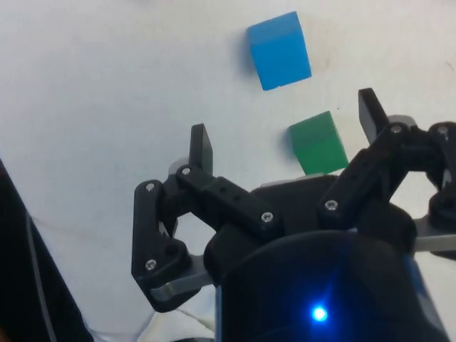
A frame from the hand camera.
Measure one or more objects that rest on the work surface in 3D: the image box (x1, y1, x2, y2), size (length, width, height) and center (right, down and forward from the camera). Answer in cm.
- blue cube: [247, 11, 311, 90]; [5.0, 4.9, 5.4]; [5.0, -12.1, 43.2] cm
- green cube: [289, 111, 348, 175]; [5.1, 4.2, 5.8]; [10.2, -3.2, 49.8] cm

